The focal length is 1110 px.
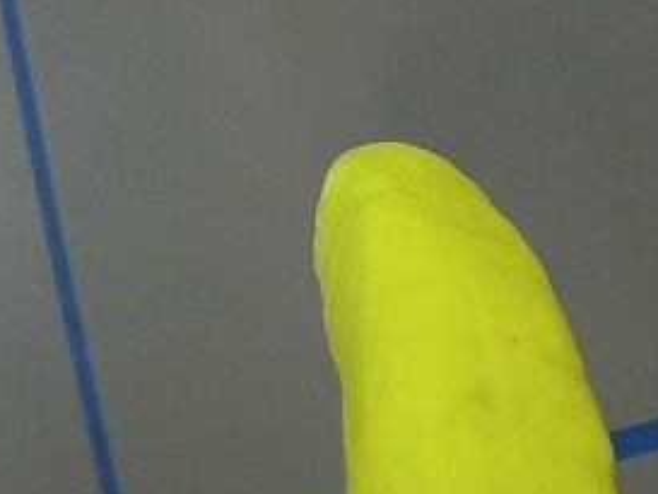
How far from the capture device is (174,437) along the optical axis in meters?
0.50

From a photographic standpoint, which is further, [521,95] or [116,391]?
[116,391]

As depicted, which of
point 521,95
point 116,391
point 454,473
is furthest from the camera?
point 116,391

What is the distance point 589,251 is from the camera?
0.40m

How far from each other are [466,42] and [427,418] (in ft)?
0.99

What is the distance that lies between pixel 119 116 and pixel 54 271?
83 millimetres

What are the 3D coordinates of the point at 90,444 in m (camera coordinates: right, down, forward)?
(-0.110, 0.091, 0.530)

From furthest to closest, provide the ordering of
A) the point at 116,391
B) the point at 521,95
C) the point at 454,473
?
1. the point at 116,391
2. the point at 521,95
3. the point at 454,473

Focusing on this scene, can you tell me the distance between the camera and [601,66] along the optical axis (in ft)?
1.31

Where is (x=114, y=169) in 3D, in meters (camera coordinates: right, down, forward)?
(-0.101, -0.037, 0.529)

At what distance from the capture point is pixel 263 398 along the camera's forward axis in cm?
47.5

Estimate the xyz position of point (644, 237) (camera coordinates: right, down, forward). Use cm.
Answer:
(11.1, -0.3, 38.7)

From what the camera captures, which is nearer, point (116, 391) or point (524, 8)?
point (524, 8)

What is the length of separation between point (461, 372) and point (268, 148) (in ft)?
1.10

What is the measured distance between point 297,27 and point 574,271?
163mm

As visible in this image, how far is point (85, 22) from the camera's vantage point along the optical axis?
1.775 ft

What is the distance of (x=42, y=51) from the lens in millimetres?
555

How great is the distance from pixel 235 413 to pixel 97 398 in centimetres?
8.1

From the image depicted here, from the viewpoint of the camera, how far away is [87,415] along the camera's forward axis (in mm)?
532

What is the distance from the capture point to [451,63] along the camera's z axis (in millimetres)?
432

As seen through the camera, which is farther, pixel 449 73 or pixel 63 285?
pixel 63 285

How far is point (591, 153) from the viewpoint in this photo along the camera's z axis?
399mm

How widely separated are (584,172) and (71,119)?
0.867 feet
